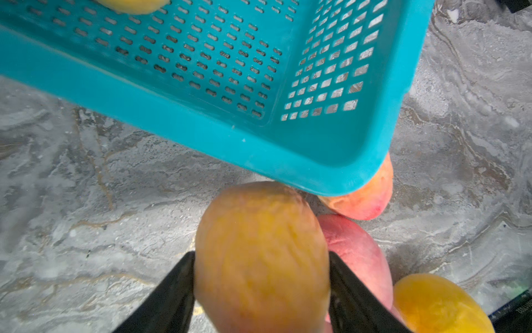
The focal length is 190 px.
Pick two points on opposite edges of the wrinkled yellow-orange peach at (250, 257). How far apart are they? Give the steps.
True size: about 5.8 cm
Endpoints: (195, 257), (328, 257)
Size in pixels = 328 - 195 = 133 px
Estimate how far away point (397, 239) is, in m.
0.225
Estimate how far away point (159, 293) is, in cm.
6.8
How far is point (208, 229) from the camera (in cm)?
8.2
